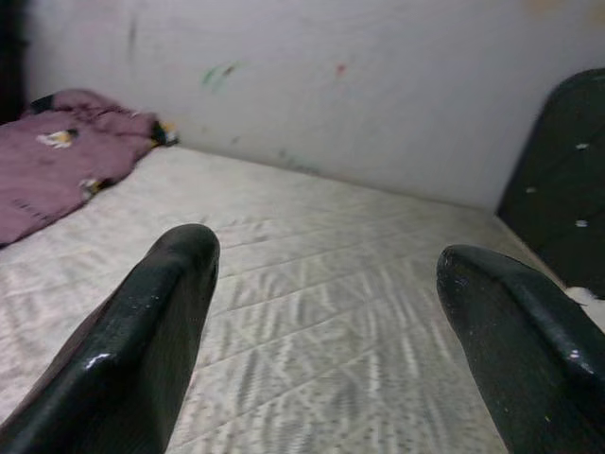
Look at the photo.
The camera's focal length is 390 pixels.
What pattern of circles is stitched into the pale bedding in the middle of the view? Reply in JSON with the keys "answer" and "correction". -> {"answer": "diamond pattern", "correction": "The stitching forms crossing diagonal lines, not circles."}
Where along the depth axis is the surface at 267,253, counting from the camera (meters)? A rough figure will do. -> 0.89
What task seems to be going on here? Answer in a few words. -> Possibly making or tidying a bed
How much farther than the surface at 289,384 is the surface at 112,213 from the camera (meters)? A rough figure will do. -> 0.35
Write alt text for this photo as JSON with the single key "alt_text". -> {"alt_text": "Two dark gripper fingers reach over a pale quilted bed surface, with a purplish cloth bunched at the left and a marked, light-coloured wall behind."}
